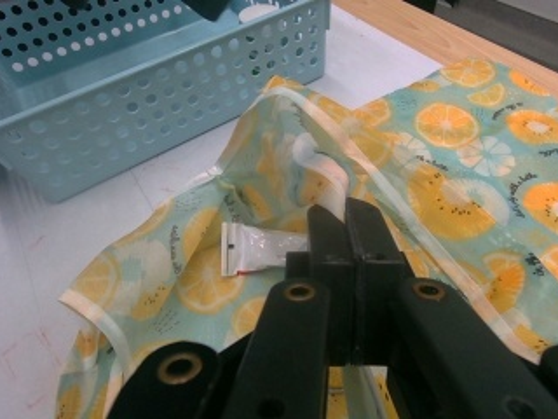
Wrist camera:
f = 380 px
Question: whether point (x=466, y=252) is farther from the viewer than point (x=211, y=308)
Return a boolean.
Answer: false

Question: whether point (x=506, y=84) is farther from the viewer than point (x=555, y=60)
Return a boolean.
Answer: false

Question: Is the camera more than 7 inches away from point (x=122, y=212)? Return a boolean.
Answer: true

Question: Can you measure point (x=210, y=79) to point (x=506, y=84) (inches)? A rough figure will do.
Answer: Around 10 inches, point to point.

Question: How far off is point (x=210, y=79) from whoever took this picture (inches)? A rough figure will do.
Answer: 12 inches from the camera.

Question: Quick one: depth of point (x=438, y=112) (inches)? A rough figure will do.
Answer: Approximately 12 inches.

